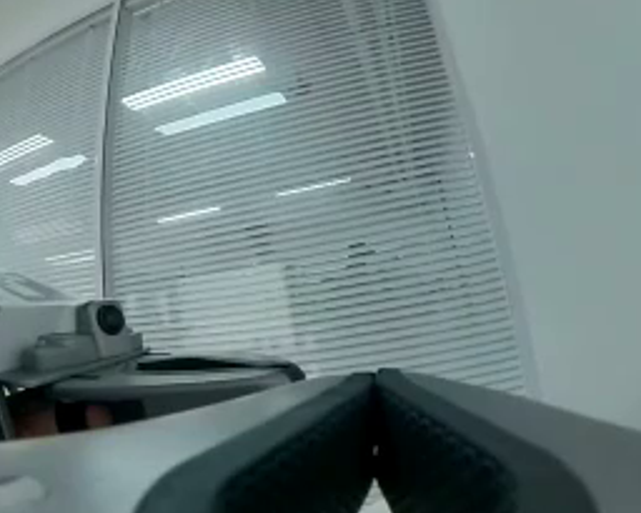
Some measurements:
the surface at x=529, y=366 z-depth (cm): 80.7
the surface at x=239, y=191 depth estimate (cm): 105.9
the surface at x=138, y=106 range from camera (cm): 118.5
